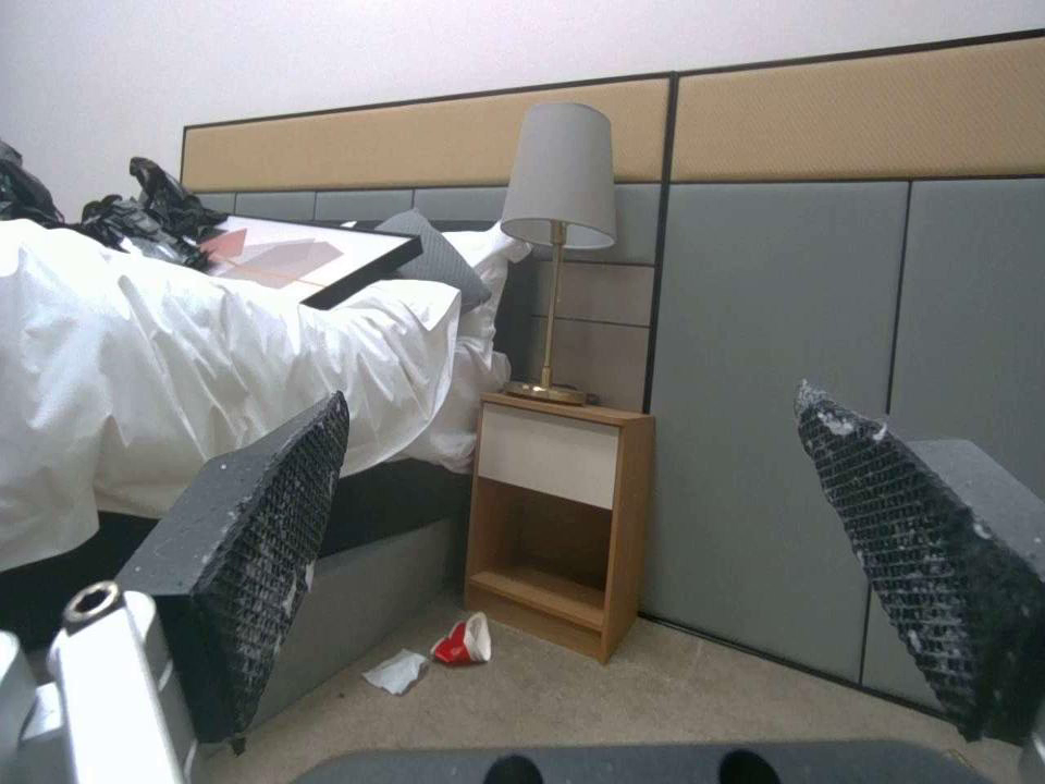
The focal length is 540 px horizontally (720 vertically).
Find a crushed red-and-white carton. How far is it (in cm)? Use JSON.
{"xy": [466, 646], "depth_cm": 117.0}
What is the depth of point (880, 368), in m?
1.235
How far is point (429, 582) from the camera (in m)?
1.355
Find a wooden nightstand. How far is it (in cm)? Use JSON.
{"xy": [561, 491], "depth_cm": 127.4}
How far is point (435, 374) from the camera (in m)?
1.107
